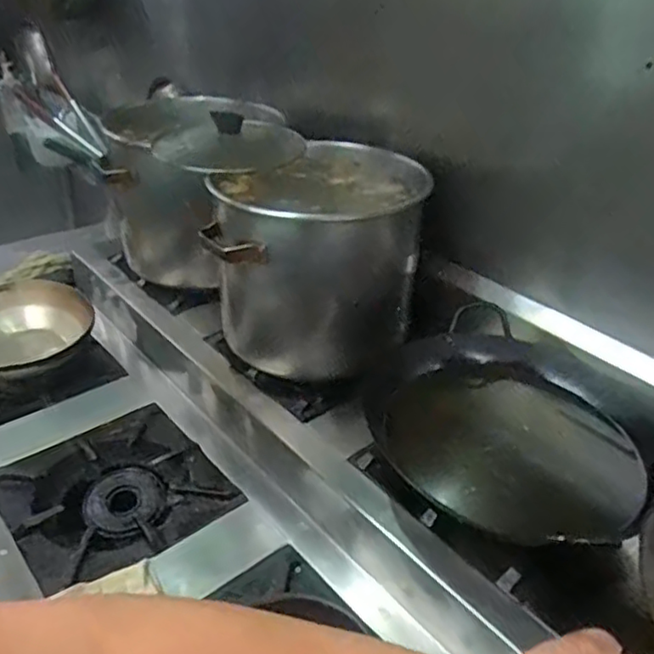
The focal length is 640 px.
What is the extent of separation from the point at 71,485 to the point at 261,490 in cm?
33.9

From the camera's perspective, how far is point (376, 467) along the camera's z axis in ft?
3.25

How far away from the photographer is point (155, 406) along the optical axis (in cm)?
130.5

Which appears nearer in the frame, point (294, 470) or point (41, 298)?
point (294, 470)

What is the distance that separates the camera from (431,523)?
90.1cm

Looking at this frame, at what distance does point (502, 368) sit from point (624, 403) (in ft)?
0.66

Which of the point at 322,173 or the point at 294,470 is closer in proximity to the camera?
the point at 294,470

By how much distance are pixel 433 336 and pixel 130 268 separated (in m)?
0.83

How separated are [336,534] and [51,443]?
58.1cm

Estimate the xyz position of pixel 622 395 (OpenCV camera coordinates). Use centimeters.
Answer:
(48.0, 11.1, 103.9)

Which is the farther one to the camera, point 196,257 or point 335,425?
point 196,257

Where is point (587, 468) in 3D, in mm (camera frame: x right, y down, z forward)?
(461, 250, 1131)

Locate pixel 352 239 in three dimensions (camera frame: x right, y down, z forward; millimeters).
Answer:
(42, -147, 1068)

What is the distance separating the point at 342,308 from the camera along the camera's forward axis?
1.19 metres

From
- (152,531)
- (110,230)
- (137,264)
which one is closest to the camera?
(152,531)

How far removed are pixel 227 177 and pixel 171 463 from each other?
53.1cm

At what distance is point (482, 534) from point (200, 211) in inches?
38.81

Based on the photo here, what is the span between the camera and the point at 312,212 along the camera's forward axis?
1.03m

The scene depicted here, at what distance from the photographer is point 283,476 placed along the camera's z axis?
3.717 ft

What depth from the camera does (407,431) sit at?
3.852 feet

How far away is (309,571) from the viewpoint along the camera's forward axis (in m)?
0.99

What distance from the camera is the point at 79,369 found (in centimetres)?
132.2

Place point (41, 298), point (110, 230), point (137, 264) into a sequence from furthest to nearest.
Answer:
point (110, 230) → point (137, 264) → point (41, 298)
